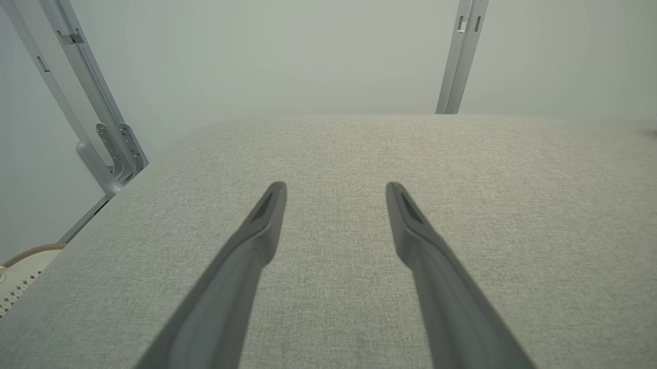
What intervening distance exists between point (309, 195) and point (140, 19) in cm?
70.1

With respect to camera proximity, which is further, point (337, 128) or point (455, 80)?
point (455, 80)

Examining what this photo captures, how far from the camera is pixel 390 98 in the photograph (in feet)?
2.40

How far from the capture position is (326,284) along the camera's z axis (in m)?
0.19

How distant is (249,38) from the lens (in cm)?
63.7

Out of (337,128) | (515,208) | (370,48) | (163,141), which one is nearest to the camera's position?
(515,208)

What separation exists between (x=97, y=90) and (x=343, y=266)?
892 millimetres

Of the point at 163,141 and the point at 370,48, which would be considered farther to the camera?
the point at 163,141

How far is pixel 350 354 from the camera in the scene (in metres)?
0.15

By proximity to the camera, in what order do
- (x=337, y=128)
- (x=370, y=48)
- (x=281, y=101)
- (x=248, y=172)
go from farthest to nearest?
(x=281, y=101) → (x=370, y=48) → (x=337, y=128) → (x=248, y=172)

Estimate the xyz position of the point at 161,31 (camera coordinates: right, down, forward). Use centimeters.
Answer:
(-42.7, -37.4, 62.1)

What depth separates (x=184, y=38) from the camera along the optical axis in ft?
2.08

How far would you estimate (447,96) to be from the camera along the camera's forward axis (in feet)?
2.40

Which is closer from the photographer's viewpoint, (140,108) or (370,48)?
(370,48)

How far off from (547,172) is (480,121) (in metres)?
0.16

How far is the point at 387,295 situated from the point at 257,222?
0.452 feet

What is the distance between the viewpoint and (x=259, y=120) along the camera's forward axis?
1.490 ft

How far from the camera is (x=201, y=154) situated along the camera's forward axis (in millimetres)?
356

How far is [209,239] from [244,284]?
18.2 cm

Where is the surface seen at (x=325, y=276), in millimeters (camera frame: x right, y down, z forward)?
(-2, 77, 193)

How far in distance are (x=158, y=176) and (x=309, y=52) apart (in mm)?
504

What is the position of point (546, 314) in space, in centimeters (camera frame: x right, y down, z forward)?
(15.0, 9.5, 16.4)

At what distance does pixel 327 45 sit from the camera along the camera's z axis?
65.0 cm
